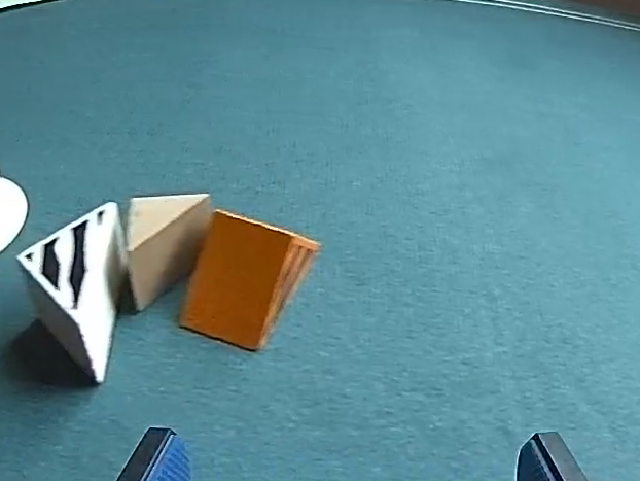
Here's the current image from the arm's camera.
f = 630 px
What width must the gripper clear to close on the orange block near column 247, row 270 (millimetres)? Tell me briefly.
33 mm wide.
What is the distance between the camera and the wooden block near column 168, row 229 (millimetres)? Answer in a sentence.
I'd estimate 204 mm.
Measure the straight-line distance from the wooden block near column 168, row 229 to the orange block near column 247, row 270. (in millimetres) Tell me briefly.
Approximately 30 mm.
